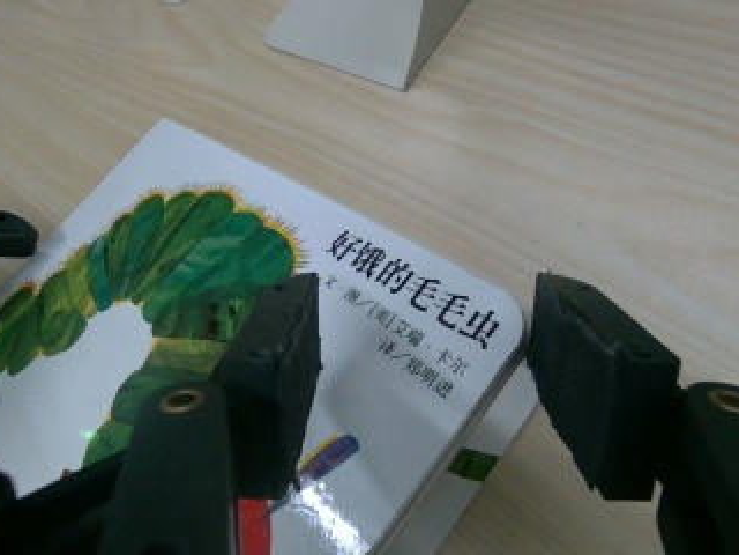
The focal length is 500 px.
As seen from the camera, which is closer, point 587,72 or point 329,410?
point 329,410

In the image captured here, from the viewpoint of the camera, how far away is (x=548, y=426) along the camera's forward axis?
14.5cm

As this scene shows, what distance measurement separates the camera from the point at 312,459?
10.0 cm

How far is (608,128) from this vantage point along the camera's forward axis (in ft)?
0.58

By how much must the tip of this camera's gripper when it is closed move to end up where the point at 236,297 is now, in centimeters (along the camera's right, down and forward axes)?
(-5.3, 0.0, 4.6)

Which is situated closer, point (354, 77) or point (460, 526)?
point (460, 526)

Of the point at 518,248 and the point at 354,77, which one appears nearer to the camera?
the point at 518,248

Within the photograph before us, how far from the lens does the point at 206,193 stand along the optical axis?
0.18m

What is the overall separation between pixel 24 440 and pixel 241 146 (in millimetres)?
133

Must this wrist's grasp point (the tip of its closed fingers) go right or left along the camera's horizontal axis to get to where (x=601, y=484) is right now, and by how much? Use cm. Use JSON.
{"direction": "right", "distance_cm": 2.3}

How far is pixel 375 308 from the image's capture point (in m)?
0.12

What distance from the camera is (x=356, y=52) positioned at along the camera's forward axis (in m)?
0.22

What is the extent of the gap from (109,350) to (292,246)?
70 mm

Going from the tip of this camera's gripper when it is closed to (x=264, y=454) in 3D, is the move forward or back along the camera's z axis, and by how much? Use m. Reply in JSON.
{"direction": "back", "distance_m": 0.038}

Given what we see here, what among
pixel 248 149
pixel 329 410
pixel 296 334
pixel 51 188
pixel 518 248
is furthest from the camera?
pixel 51 188

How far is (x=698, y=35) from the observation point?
0.18 m

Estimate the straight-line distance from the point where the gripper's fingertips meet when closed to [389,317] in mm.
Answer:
8

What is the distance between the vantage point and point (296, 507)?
3.78 inches

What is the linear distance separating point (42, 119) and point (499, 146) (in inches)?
8.98

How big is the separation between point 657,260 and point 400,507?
0.12 meters

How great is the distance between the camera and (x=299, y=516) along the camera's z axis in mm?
95

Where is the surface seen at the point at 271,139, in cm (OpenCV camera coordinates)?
(-4.2, -5.8, 21.4)

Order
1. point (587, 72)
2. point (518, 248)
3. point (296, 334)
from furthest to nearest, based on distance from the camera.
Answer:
point (587, 72) → point (518, 248) → point (296, 334)

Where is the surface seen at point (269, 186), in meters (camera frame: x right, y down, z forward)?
(-0.035, -0.032, 0.178)

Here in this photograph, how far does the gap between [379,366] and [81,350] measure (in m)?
0.12

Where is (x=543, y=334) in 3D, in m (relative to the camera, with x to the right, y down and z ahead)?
(0.033, 0.011, 0.093)

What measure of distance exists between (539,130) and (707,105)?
58 mm
